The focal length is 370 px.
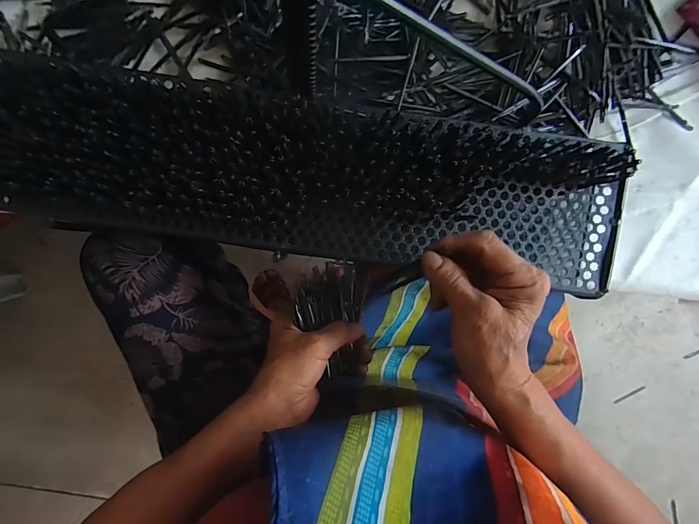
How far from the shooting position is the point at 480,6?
42.4cm

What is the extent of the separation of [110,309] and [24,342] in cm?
102.0

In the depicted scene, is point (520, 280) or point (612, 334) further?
point (612, 334)

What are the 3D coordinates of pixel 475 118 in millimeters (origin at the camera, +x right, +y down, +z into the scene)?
(132, -153, 414)

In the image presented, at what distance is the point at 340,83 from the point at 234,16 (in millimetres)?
124

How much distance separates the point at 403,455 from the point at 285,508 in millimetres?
91

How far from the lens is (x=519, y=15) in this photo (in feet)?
1.366

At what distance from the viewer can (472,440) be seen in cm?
27.9

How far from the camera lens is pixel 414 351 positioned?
1.388 ft

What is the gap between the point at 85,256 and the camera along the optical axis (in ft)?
1.245

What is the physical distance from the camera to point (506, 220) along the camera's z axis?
0.359m

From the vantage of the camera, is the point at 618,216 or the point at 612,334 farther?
the point at 612,334

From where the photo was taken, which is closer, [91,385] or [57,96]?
[57,96]

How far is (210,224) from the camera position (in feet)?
1.062

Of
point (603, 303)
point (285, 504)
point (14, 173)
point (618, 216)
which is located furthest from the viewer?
point (603, 303)

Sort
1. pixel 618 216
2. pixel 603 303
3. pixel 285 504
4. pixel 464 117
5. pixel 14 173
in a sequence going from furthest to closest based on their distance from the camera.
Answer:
pixel 603 303, pixel 464 117, pixel 618 216, pixel 14 173, pixel 285 504

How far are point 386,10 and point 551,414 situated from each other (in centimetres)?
40.2

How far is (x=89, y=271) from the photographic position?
1.226 feet

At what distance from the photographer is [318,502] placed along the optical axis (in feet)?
0.644

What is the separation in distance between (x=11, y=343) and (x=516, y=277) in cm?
139.3

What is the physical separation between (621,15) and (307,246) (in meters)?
0.426

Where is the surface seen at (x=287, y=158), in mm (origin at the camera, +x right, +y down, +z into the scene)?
(-53, -85, 305)

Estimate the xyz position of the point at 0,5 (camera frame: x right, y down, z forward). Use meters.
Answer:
(-0.377, -0.276, 0.378)
